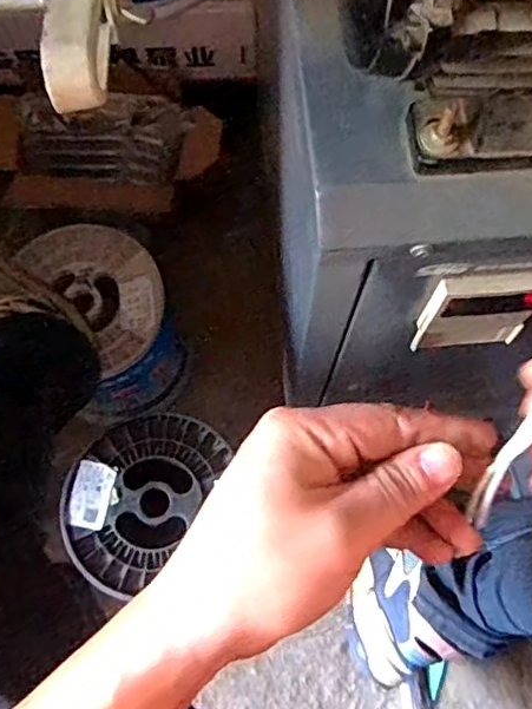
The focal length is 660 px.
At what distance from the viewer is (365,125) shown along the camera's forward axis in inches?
12.88

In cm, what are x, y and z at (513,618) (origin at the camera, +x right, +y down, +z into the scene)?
(24.9, 26.5, 65.3)

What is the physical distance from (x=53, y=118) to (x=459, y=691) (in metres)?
0.925

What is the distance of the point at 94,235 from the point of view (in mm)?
804

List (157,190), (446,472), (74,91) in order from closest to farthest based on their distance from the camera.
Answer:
1. (74,91)
2. (446,472)
3. (157,190)

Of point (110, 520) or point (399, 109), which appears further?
point (110, 520)

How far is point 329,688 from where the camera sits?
0.872 metres

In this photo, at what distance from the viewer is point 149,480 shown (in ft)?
2.395

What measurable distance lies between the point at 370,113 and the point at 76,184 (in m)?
0.662

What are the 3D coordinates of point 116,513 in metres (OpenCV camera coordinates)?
(-0.162, 0.173, 0.723)

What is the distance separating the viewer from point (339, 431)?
0.807 feet

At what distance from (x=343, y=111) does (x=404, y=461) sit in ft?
0.596

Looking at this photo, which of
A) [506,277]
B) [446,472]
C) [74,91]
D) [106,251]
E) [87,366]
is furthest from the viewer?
[106,251]

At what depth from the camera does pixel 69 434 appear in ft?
3.376

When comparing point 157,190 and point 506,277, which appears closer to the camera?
point 506,277

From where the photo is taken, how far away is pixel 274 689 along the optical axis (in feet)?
2.872

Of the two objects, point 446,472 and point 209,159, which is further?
point 209,159

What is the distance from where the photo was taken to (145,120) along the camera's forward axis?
0.890 metres

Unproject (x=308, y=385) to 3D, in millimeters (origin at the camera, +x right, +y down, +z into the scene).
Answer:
(38, 27, 581)

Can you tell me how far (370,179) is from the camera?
317mm

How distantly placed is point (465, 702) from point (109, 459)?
0.568 m

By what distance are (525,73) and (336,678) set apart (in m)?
0.818

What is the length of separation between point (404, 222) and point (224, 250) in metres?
0.744
